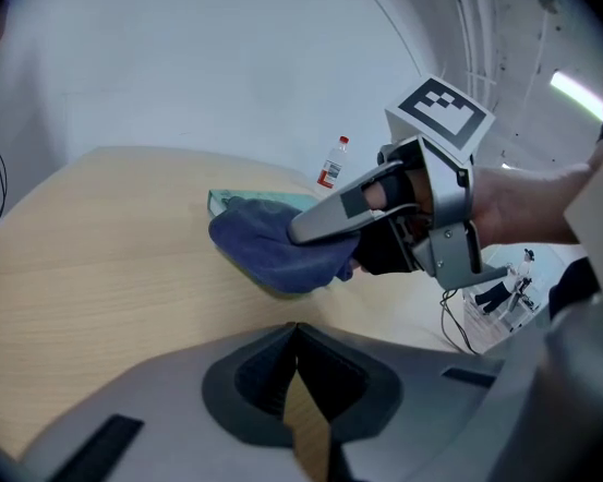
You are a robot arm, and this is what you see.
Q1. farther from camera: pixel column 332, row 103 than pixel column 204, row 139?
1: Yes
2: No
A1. 1

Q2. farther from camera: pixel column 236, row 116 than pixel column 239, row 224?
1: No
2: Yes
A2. 2

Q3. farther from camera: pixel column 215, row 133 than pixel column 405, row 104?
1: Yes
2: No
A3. 1

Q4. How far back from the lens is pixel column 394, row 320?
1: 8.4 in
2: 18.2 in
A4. 1

